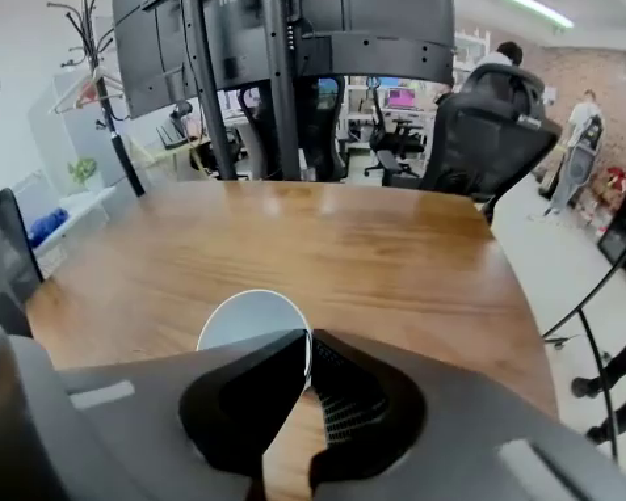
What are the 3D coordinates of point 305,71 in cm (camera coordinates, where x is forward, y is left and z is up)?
(39.4, 2.0, 45.4)

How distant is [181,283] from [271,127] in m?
0.932

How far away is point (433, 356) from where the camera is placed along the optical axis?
17.3cm

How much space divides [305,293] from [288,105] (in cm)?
40.8

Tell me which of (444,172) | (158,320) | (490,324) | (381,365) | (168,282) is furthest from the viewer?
(444,172)

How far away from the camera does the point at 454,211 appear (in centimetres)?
34.8

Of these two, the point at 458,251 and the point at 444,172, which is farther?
the point at 444,172

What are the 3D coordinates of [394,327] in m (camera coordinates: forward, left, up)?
(0.201, -0.088, -0.084)

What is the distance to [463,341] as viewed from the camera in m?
0.177

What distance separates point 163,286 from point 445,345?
0.376m

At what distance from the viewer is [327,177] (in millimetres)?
1103

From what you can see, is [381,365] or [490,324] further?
[490,324]

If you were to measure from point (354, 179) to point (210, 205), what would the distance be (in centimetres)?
203.3

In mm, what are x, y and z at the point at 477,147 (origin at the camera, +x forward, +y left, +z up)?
(453, -498, 306)

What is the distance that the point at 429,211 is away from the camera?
1.151 feet

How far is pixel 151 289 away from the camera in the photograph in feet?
0.829

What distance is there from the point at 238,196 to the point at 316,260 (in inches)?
11.26

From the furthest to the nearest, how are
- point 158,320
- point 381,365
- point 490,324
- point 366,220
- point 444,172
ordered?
point 444,172, point 366,220, point 158,320, point 490,324, point 381,365

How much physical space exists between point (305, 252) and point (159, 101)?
0.741 meters

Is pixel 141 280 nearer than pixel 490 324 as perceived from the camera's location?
No

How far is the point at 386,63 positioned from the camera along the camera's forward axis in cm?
34.5

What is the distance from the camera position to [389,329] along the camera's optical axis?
20.0 cm

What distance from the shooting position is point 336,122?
2.916ft
